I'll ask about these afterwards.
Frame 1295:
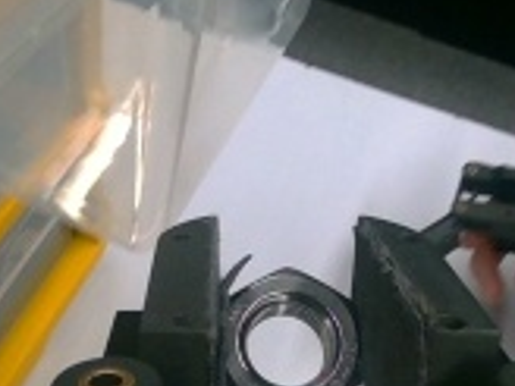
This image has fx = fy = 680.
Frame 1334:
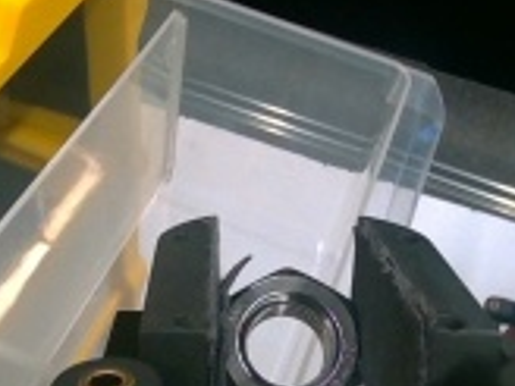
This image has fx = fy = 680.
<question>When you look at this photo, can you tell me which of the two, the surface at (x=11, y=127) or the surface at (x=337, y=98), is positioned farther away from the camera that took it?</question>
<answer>surface at (x=11, y=127)</answer>
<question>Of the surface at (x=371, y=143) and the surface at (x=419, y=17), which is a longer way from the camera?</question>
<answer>surface at (x=419, y=17)</answer>
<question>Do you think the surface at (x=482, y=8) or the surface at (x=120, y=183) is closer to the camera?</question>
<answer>surface at (x=120, y=183)</answer>
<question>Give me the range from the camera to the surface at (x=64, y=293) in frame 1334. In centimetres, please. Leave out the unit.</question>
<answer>19</answer>
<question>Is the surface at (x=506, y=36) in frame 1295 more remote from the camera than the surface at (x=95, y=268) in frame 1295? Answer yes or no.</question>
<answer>yes</answer>
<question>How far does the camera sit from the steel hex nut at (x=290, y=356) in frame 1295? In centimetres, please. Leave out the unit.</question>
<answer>39</answer>
